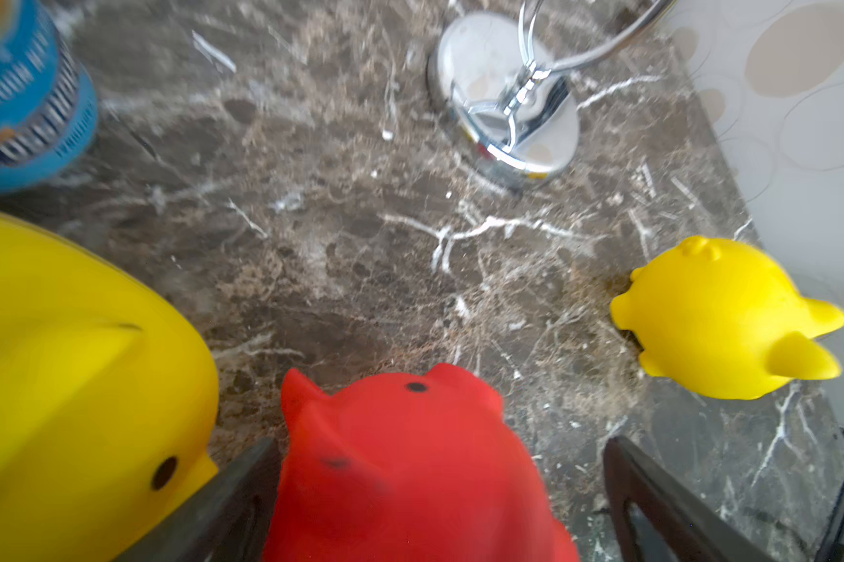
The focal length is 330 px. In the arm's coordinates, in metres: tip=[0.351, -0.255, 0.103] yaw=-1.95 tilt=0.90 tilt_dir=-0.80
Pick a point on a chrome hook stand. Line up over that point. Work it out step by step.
Chrome hook stand: at (496, 79)
Going straight down, the gripper lands at: (361, 427)
Offset right in the image ≈ 0.083 m
Offset up in the image ≈ 0.235 m
Image right, in the arm's axes = (cos(yaw), sin(yaw)) = (cos(-1.95), sin(-1.95)) = (-0.370, -0.929)
Image up, in the arm's axes = (-sin(yaw), cos(yaw)) = (0.929, -0.370)
Move = offset right × image right + offset up × image up = 0.083 × (-0.370, -0.929) + 0.235 × (0.929, -0.370) = (0.188, -0.164) m
Target = tip + move = (0.351, -0.255) + (0.188, -0.164) = (0.539, -0.419) m
Distance to move = √(0.188² + (-0.164)²) = 0.249 m
Lined up already (within 0.02 m)? 0.249 ≥ 0.02, so no
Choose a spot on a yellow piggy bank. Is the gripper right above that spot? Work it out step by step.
Yellow piggy bank: at (725, 325)
Going straight down, the gripper lands at: (361, 427)
Offset right in the image ≈ 0.217 m
Offset up in the image ≈ 0.053 m
Image right, in the arm's axes = (cos(yaw), sin(yaw)) = (cos(-1.95), sin(-1.95)) = (-0.370, -0.929)
Image up, in the arm's axes = (-sin(yaw), cos(yaw)) = (0.929, -0.370)
Move = offset right × image right + offset up × image up = 0.217 × (-0.370, -0.929) + 0.053 × (0.929, -0.370) = (-0.031, -0.221) m
Target = tip + move = (0.351, -0.255) + (-0.031, -0.221) = (0.320, -0.476) m
Distance to move = √((-0.031)² + (-0.221)²) = 0.223 m
Lined up (within 0.02 m)? 0.223 ≥ 0.02, so no
